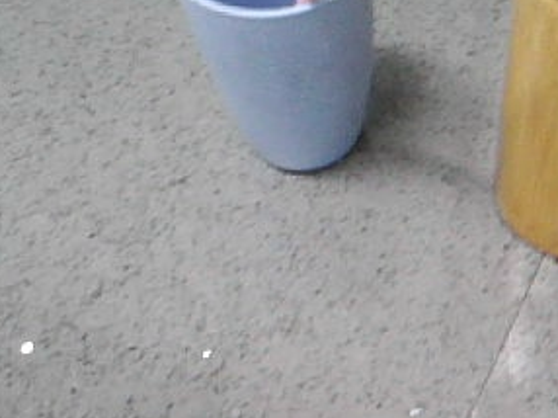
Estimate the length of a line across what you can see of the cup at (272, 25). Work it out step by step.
Actual span ≈ 6.9 cm
Edges: (190, 25), (371, 25)
Span in pixels = 371 − 190 = 181 px
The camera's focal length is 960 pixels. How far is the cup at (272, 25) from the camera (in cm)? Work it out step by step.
Depth = focal length × actual span / span in pixels = 960 × 6.9 / 181 = 36.6 cm
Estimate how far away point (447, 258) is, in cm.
41.5
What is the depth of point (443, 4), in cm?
49.8
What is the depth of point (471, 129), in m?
0.453
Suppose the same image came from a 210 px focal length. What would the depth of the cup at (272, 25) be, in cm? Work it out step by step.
Depth = focal length × actual span / span in pixels = 210 × 6.9 / 181 = 8.0 cm
